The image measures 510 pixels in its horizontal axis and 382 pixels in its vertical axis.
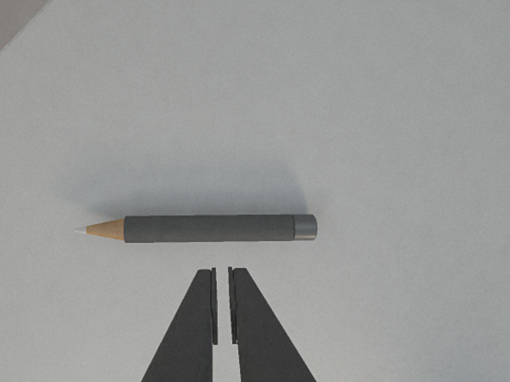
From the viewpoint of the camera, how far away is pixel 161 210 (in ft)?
0.71

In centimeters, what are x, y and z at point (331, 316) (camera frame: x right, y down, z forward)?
(4.8, 8.1, 25.4)

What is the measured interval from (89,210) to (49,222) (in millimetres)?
25

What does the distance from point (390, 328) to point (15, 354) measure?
24.4cm

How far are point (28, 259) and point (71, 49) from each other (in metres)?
0.12

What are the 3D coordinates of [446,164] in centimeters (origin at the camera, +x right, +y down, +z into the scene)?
(10.9, -1.5, 23.4)

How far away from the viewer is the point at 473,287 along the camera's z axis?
262 mm

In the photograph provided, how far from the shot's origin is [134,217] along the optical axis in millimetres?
207

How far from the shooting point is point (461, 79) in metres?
0.22

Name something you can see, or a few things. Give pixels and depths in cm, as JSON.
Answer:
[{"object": "marker", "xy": [207, 228], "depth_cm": 20.9}]

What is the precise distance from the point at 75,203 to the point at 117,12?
105 mm

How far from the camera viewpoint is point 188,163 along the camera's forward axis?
8.35 inches

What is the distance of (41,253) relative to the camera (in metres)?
0.21

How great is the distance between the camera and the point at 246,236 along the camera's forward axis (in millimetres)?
213

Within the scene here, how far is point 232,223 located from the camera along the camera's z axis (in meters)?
0.21

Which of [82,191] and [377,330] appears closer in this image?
[82,191]
